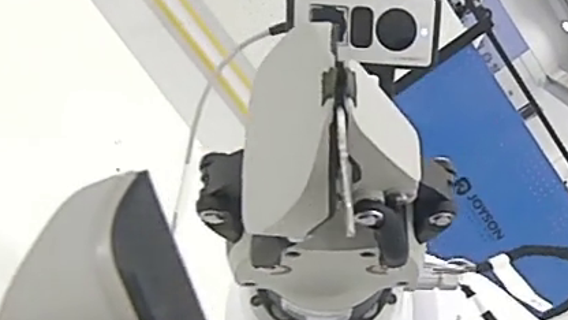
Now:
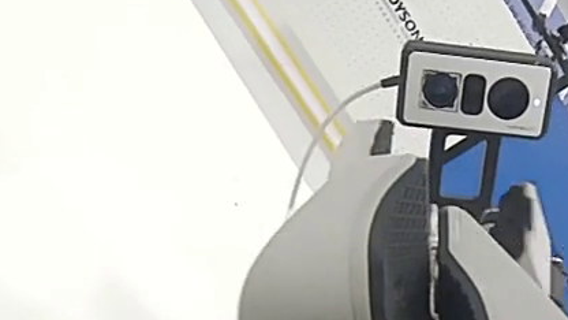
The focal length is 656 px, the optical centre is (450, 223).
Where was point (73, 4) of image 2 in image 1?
out of view
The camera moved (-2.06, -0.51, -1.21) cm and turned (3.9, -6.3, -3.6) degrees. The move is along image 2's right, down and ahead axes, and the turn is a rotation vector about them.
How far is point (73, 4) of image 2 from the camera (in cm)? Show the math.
Same point in image 1: out of view, so can't triangulate
Estimated depth ≈ 45.7 cm
